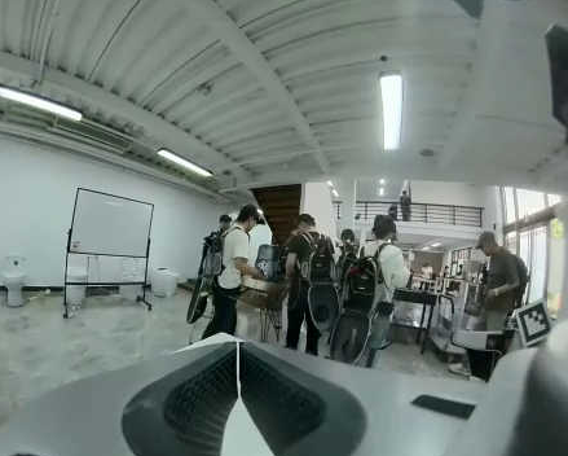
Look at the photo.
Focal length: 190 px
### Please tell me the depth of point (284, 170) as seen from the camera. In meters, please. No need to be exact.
4.1 m

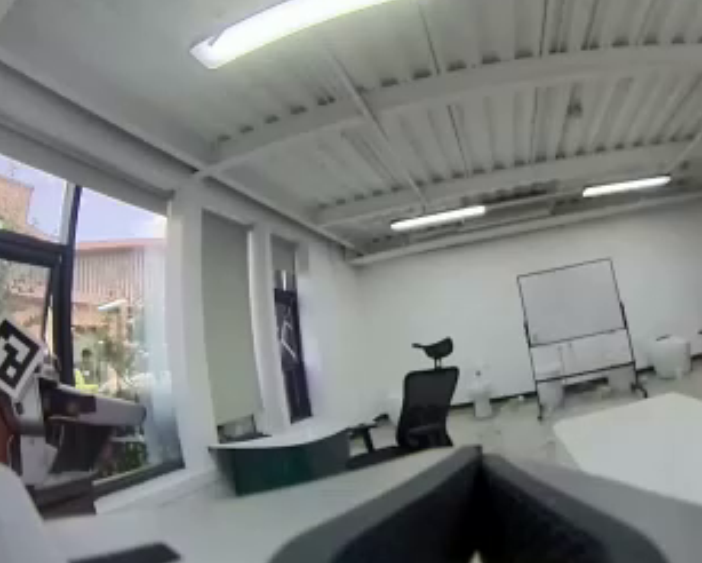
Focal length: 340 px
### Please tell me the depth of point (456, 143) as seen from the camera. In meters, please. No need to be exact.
3.0 m

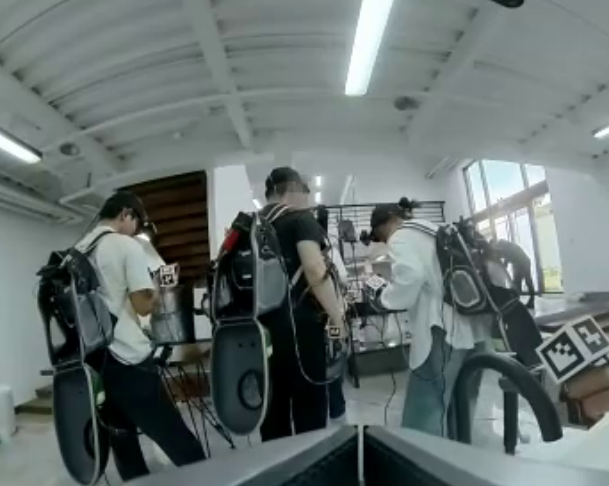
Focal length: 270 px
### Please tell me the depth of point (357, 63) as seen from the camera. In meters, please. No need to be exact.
1.8 m

